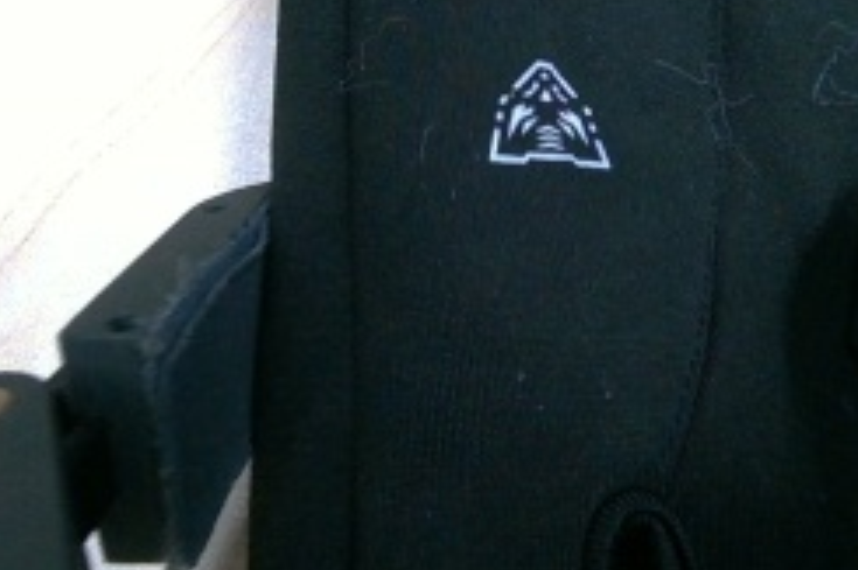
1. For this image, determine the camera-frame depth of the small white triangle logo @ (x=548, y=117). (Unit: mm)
It's about 91 millimetres away.
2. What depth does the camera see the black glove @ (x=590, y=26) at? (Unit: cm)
The camera is 9.5 centimetres from the black glove @ (x=590, y=26).
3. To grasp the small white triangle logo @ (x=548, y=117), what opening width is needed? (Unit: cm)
I'd put it at 1.2 centimetres.
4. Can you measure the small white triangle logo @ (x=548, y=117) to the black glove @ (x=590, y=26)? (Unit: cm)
I'd say 1.3 centimetres.
